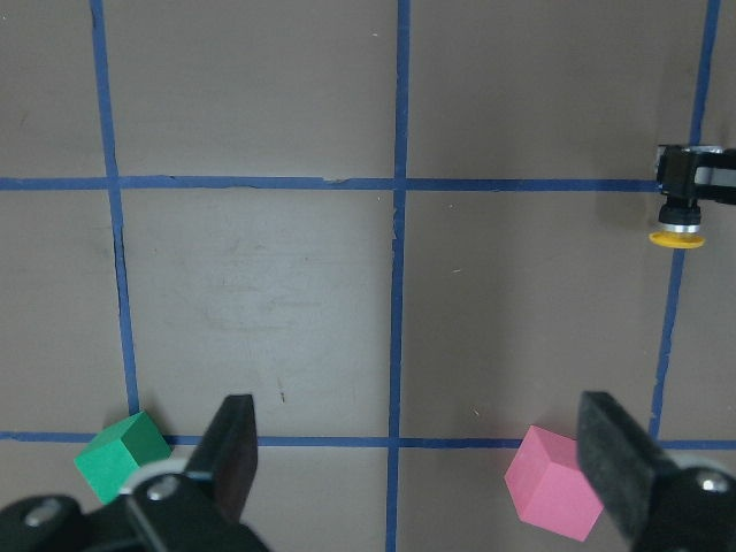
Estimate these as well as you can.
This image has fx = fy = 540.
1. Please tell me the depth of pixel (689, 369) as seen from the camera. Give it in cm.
47.9 cm.
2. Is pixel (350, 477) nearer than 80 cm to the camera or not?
Yes.
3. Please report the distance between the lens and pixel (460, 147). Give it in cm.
43.7 cm.
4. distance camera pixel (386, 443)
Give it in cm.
49.8 cm.
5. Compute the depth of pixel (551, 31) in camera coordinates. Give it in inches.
16.4 in.
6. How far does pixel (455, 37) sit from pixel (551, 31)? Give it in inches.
2.9 in.
